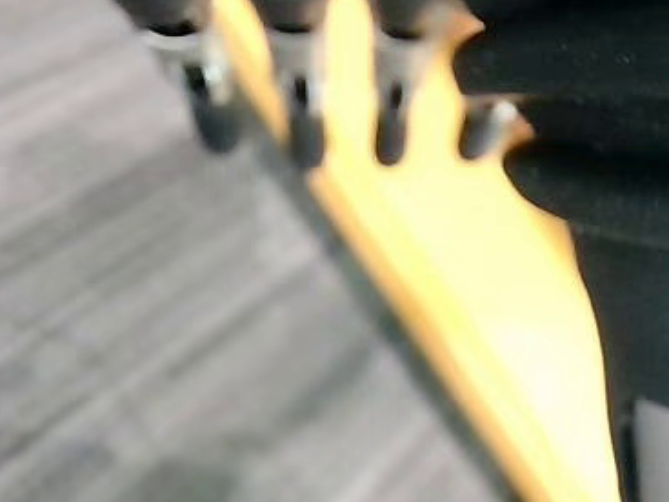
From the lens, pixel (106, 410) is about 50 centimetres away.
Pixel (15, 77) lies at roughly 52 centimetres from the camera.
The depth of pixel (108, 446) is 49 centimetres.
